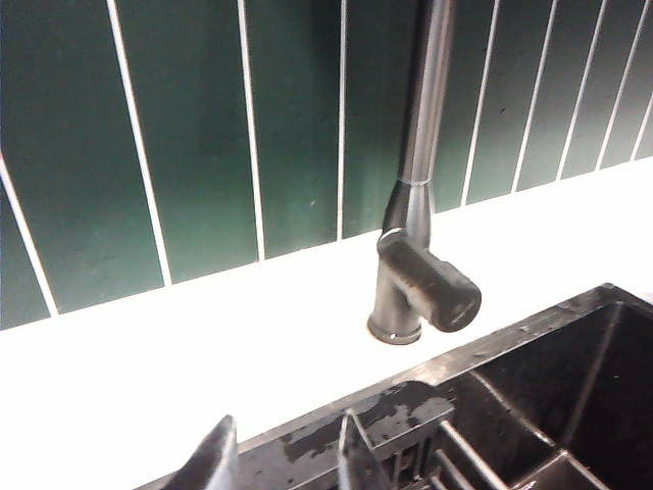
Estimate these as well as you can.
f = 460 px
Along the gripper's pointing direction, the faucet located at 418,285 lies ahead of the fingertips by 18 cm.
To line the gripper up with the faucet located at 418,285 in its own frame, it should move 6 cm to the right and 8 cm down.
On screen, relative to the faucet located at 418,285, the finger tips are lower.
